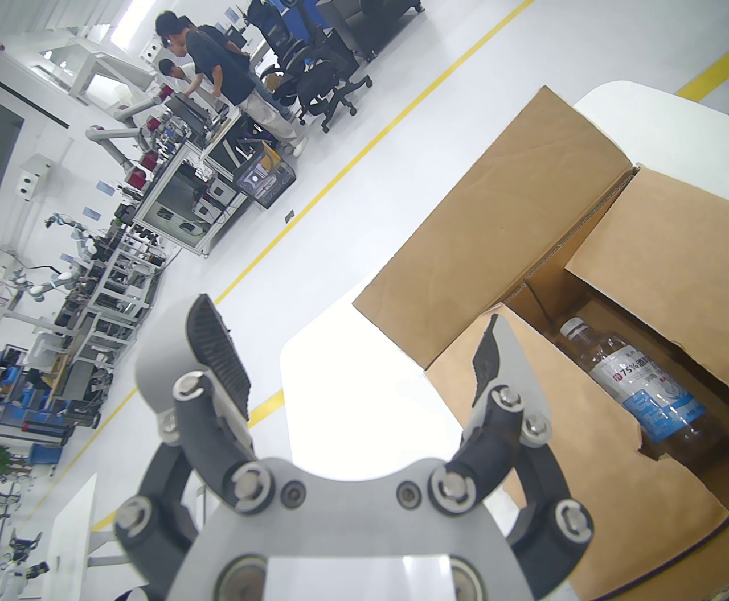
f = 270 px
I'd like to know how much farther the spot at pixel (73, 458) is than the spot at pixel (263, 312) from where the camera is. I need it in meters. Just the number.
1.85
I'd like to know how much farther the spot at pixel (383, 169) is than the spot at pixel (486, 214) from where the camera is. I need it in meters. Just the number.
1.57
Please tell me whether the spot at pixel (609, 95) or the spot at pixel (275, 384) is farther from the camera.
spot at pixel (275, 384)
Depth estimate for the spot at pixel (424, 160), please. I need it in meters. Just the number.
1.64
